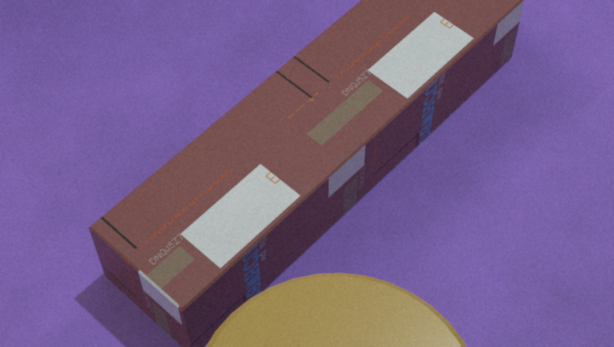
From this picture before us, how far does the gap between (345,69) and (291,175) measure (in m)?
0.053

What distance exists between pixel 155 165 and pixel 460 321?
137mm

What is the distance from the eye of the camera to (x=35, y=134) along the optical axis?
46.5 cm

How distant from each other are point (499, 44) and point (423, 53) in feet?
0.140

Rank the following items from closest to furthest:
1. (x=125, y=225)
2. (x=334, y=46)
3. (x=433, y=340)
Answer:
(x=433, y=340)
(x=125, y=225)
(x=334, y=46)

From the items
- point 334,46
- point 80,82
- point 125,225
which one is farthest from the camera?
point 80,82

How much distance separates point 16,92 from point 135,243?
121 mm

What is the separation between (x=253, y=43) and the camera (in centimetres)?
49.0

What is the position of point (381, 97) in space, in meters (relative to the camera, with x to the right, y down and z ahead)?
(0.028, -0.029, 0.425)

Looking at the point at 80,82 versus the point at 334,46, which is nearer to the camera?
the point at 334,46

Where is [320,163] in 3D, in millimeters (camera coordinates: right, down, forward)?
(5, -4, 410)

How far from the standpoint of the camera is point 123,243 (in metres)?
0.392

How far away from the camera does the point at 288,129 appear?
16.45 inches

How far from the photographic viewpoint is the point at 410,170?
453mm

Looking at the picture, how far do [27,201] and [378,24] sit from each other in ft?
0.510

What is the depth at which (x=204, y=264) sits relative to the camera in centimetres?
38.7

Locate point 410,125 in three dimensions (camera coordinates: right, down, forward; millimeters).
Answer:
(40, -19, 439)

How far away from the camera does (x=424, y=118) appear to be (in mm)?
447

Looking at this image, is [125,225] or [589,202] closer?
[125,225]

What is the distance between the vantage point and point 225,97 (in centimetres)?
47.4

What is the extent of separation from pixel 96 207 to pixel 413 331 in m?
0.191

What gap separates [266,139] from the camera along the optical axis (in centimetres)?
41.6

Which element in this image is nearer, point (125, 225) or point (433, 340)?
point (433, 340)
